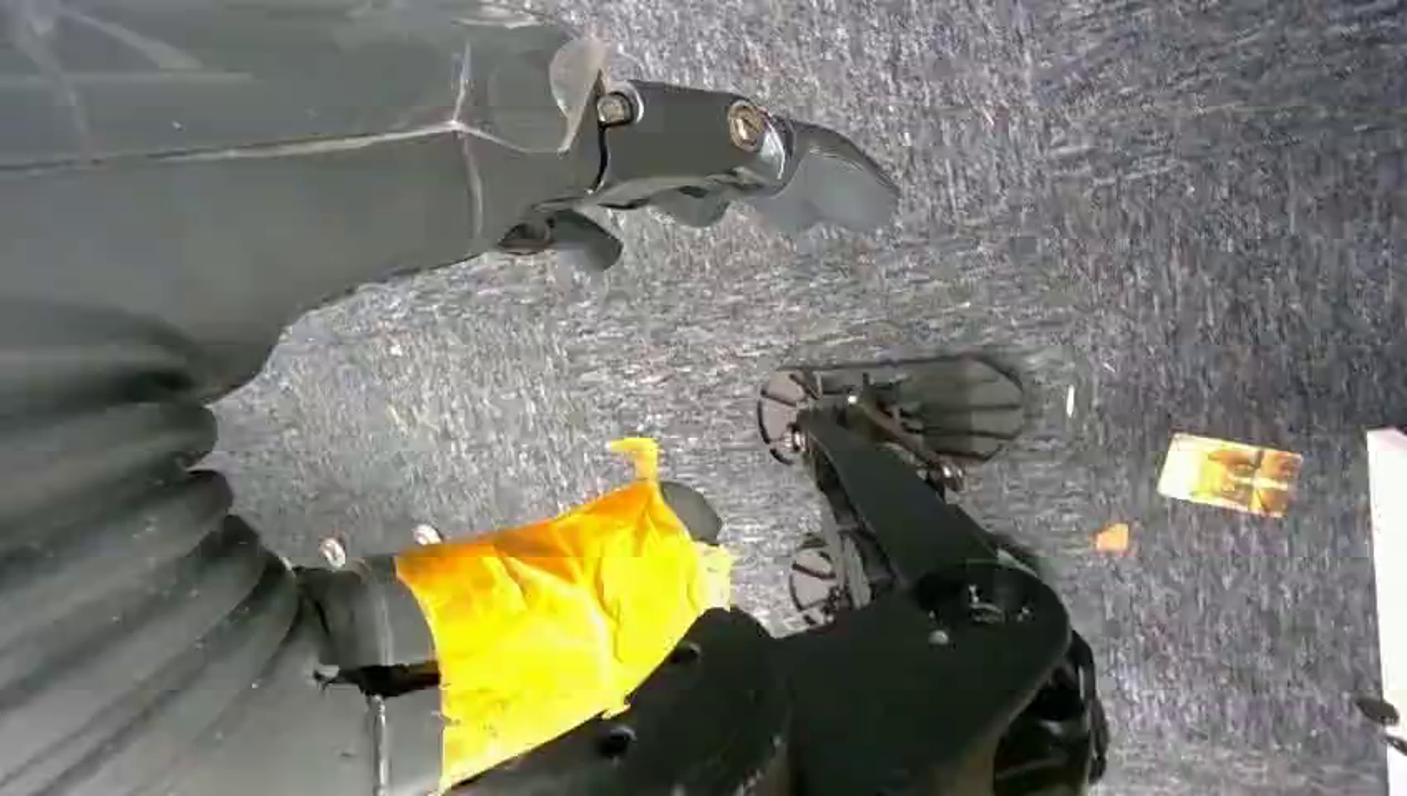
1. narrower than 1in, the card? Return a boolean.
false
